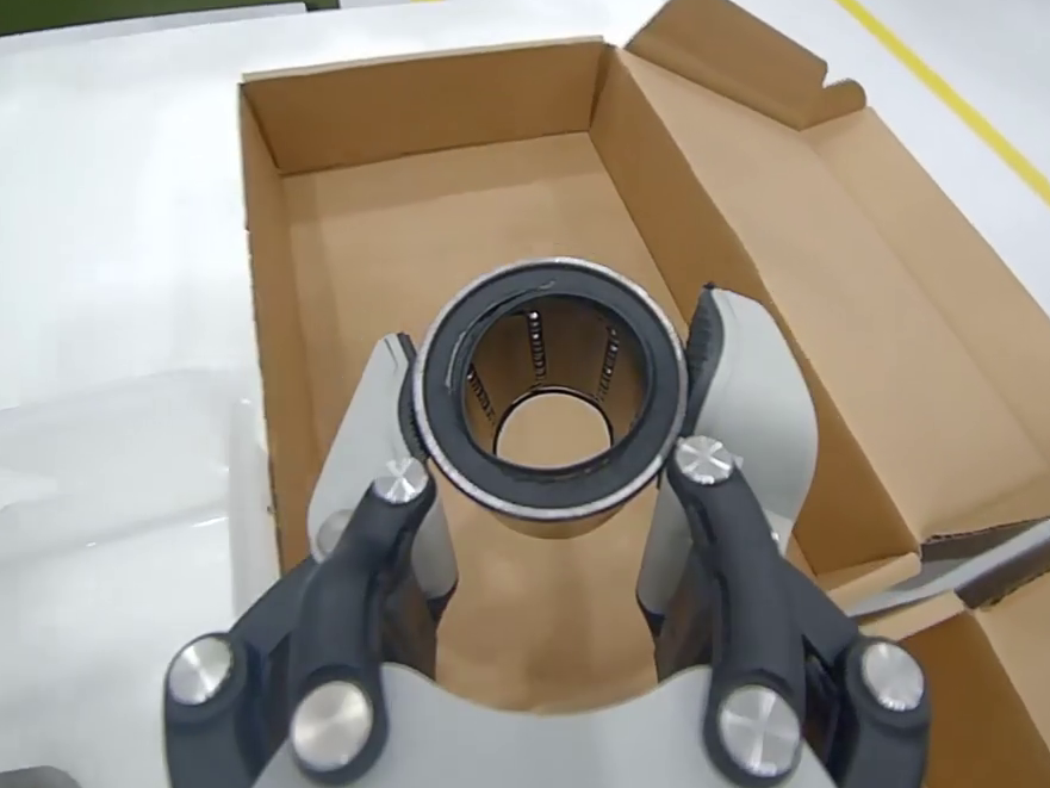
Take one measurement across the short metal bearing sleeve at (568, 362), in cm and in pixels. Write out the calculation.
Physical size ≈ 5.0 cm
Edges: (476, 502), (625, 278)
Size in the image = √((625 - 476)² + (502 - 278)²) = 269 px
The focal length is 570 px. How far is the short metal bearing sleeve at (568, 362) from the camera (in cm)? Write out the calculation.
Depth = focal length · physical size / size in the image = 570 · 5.0 / 269 = 10.6 cm
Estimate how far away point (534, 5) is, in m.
0.47
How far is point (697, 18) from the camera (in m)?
0.35
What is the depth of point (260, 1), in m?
0.75
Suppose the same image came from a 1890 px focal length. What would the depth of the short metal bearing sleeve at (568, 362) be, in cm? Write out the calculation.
Depth = focal length · physical size / size in the image = 1890 · 5.0 / 269 = 35.1 cm
